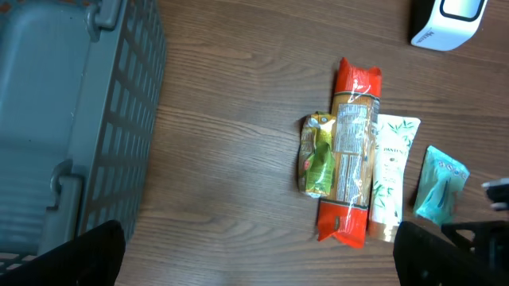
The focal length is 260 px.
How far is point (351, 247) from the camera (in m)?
0.439
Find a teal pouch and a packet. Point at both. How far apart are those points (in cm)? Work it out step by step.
Teal pouch: at (444, 173), depth ≈ 43.9 cm
Packet: at (316, 163), depth ≈ 39.1 cm
Difference in the image plane ≈ 23.2 cm
Depth difference = 43.9 − 39.1 = 4.8 cm
Straight-line distance = √(difference in the image plane² + depth difference²) = √(23.2² + 4.8²) = 23.7 cm
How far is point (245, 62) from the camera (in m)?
0.450
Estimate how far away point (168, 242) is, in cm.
41.1
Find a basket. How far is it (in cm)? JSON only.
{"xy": [62, 178], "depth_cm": 14.6}
